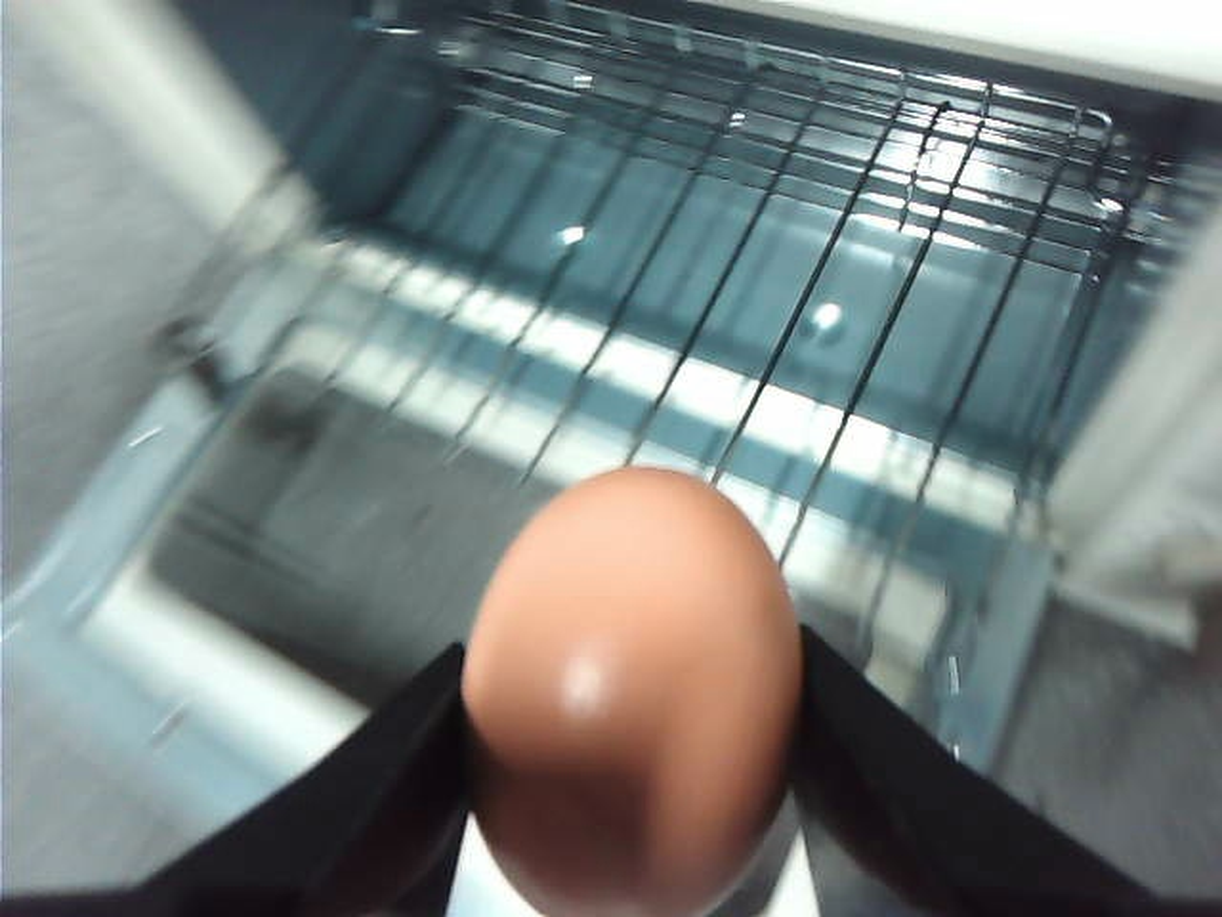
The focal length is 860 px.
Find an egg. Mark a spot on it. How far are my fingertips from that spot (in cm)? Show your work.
Where the fingertips would meet: pixel (633, 662), depth ≈ 12.3 cm
Egg: pixel (634, 667), depth ≈ 8.8 cm
Ahead = object depth - fingertip depth = 8.8 - 12.3 = -3.5 cm
Right of the fingertips ≈ 0.0 cm
Down from the fingertips ≈ -0.8 cm
Distance = √(ahead² + right² + down²) = √((-3.5)² + 0.0² + (-0.8)²) = 3.6 cm
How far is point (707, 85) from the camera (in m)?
0.329
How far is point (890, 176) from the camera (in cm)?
30.0
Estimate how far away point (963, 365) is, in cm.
26.9
